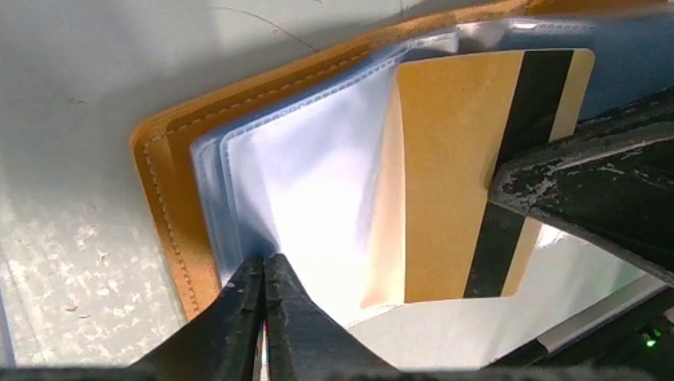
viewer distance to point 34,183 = 10.8 cm.
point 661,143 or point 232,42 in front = Point 232,42.
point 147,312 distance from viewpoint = 14.7 cm.
